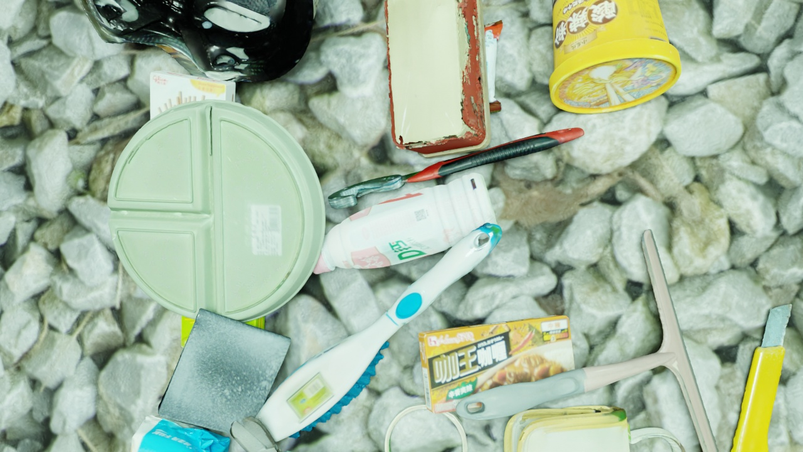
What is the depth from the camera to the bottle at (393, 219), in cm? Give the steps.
Opposite edges: (314, 268), (493, 208)
Physical span across the line of sight ≈ 19.5 cm
Span in the image = √((493 - 314)² + (268 - 208)²) = 189 px
Focal length ≈ 580 px
Depth = focal length × physical span / span in the image = 580 × 19.5 / 189 = 59.8 cm
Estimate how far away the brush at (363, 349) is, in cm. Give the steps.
Opposite edges: (262, 423), (501, 236)
Physical span across the line of sight ≈ 29.7 cm
Span in the image = √((501 - 262)² + (423 - 236)²) = 303 px
Depth = focal length × physical span / span in the image = 580 × 29.7 / 303 = 56.9 cm
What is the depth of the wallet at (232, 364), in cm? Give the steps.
Opposite edges: (245, 324), (203, 428)
Physical span across the line of sight ≈ 11.4 cm
Span in the image = √((245 - 203)² + (428 - 324)²) = 112 px
Depth = focal length × physical span / span in the image = 580 × 11.4 / 112 = 59.0 cm
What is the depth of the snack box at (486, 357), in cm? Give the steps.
Opposite edges: (422, 373), (573, 354)
Physical span across the line of sight ≈ 15.0 cm
Span in the image = √((573 - 422)² + (373 - 354)²) = 152 px
Depth = focal length × physical span / span in the image = 580 × 15.0 / 152 = 57.2 cm
